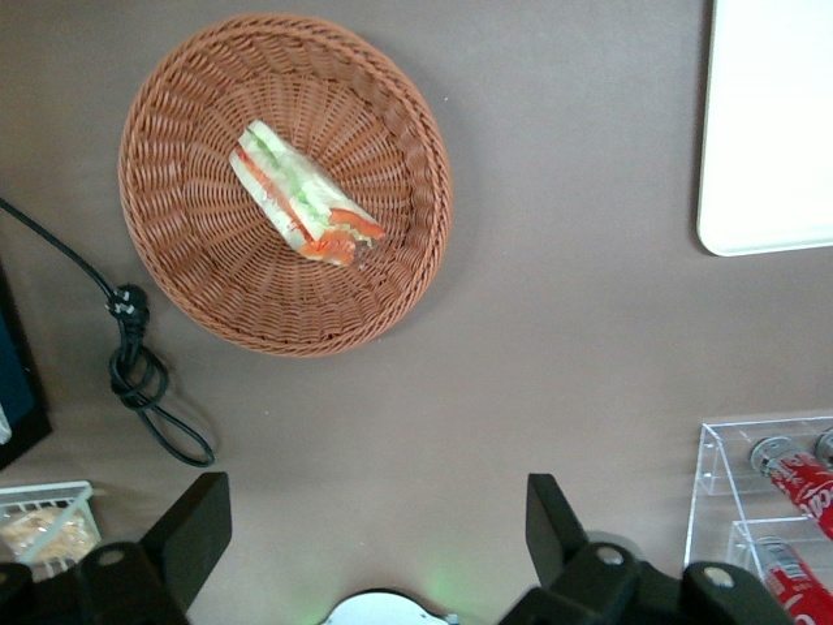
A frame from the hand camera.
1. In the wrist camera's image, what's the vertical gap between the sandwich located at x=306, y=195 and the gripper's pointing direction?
11 cm up
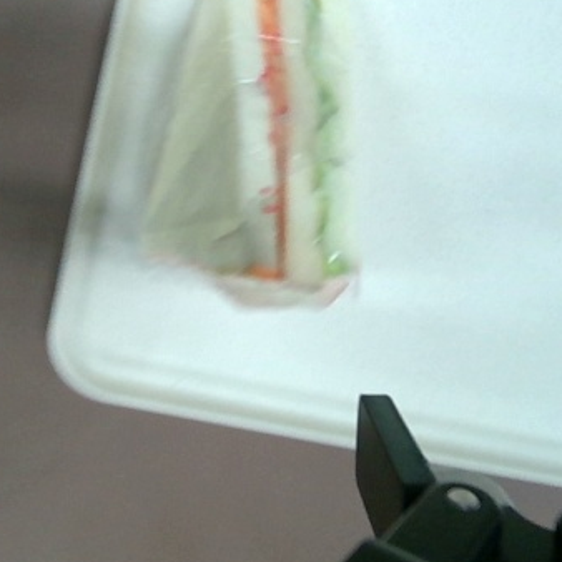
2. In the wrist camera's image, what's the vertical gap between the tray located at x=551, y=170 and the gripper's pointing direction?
4 cm up
